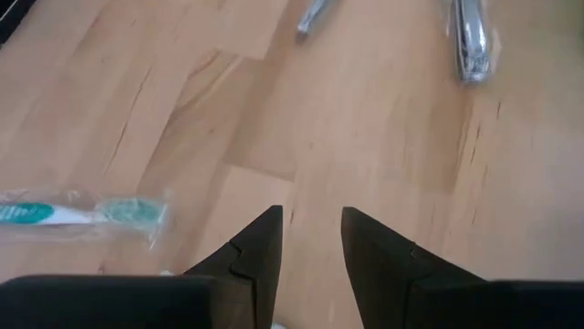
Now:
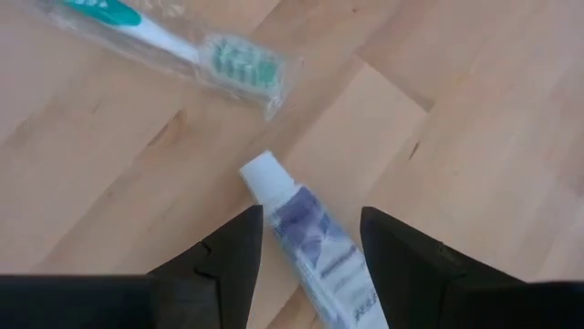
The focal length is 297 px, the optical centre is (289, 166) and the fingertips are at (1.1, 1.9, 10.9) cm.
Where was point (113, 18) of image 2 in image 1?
[33, 219]
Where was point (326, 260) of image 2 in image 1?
out of view
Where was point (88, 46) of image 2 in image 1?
[19, 244]
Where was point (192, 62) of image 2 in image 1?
[93, 226]
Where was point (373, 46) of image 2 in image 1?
[233, 150]
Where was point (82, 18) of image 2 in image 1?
[12, 227]
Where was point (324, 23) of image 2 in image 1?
[190, 150]
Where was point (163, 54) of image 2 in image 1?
[74, 227]
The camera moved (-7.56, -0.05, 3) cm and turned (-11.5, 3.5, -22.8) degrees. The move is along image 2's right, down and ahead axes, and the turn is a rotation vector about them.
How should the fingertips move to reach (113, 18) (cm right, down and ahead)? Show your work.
Same point in image 1: (33, 219)
Lens distortion: small
With the camera's turn undone = (33, 219) rotated by (11.5, -3.5, 22.8) degrees = (6, 47)
Parallax in x = 6 - 113 = -107 px
Pixels from centre = 6 - 289 = -283 px
Depth = (focal length * move right - pixels from centre * move ahead) / parallax = (297 * (-7.56) - (-283) * 3) / (-107) = (-2245.32 - (-849)) / (-107) = -1396.32 / (-107) = 13.0 cm
Right of the camera ~ -7.8 cm
Down from the camera ~ -6.5 cm
From the fingertips = (right, down, depth) - fingertips = (-7.8, -6.5, 13.0) - (1.1, 1.9, 10.9) = (-8.9, -8.4, 2.1) cm
Between the fingers? no
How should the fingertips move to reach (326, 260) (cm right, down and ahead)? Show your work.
Same point in image 1: out of view, so can't triangulate
Depth ~ 12.1 cm
Right of the camera = (x - centre x) * depth / focal length = (326 - 289) * 12.1 / 297 = 1.5 cm
Down from the camera = (y - centre y) * depth / focal length = (260 - 166) * 12.1 / 297 = 3.8 cm
From the fingertips = (right, down, depth) - fingertips = (1.5, 3.8, 12.1) - (1.1, 1.9, 10.9) = (0.4, 1.9, 1.2) cm
Between the fingers? no
